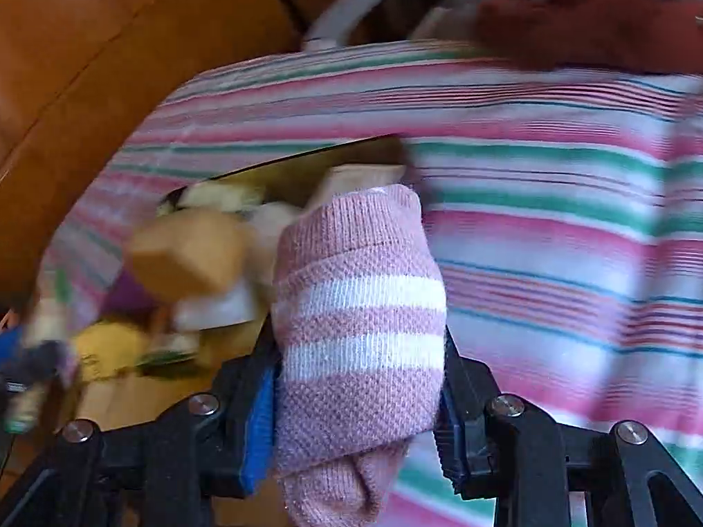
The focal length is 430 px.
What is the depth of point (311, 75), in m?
0.538
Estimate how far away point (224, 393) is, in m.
0.086
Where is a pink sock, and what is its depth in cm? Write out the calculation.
Pixel: (360, 299)
Endpoints: (282, 364), (443, 361)
Size in the image = √((443 − 282)² + (364 − 361)²) = 161 px
True size ≈ 3.7 cm
Distance from the camera = focal length × true size ÷ size in the image = 430 × 3.7 ÷ 161 = 9.9 cm
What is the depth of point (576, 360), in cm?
19.2
